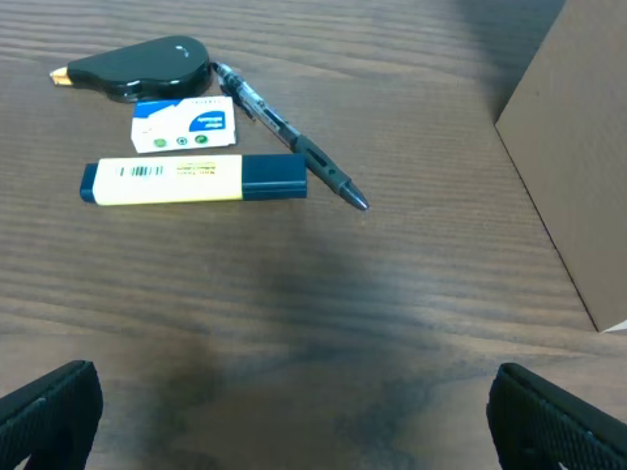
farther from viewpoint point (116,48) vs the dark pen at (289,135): point (116,48)
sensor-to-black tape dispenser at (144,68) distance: 25 centimetres
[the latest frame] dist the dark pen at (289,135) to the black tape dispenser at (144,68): 10 centimetres
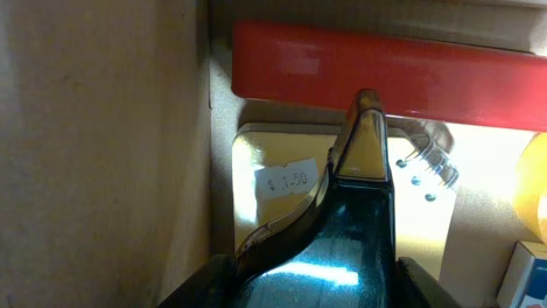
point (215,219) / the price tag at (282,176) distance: 4 centimetres
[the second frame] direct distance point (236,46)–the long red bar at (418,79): 5 centimetres
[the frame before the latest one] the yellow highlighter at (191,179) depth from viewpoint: 21 centimetres
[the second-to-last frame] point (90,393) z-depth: 9 centimetres
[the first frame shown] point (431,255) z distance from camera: 22 centimetres
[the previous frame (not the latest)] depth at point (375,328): 20 centimetres
